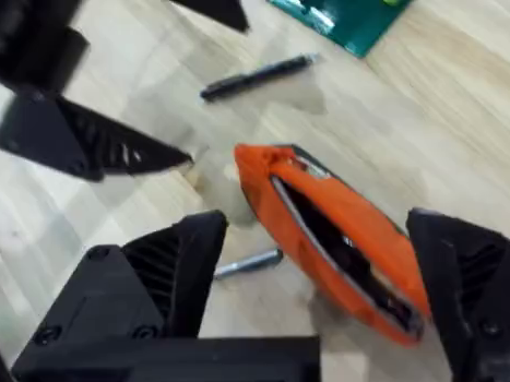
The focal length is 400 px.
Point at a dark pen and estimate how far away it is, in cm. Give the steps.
Pixel: (239, 82)
Endpoints: (201, 95), (316, 57)
Size in the image = sqrt((316 - 201)^2 + (95 - 57)^2) = 121 px
Actual size ≈ 13.8 cm
Depth = focal length * actual size / size in the image = 400 * 13.8 / 121 = 45.6 cm
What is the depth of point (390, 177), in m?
0.394
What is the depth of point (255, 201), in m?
0.361
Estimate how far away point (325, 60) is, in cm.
44.3
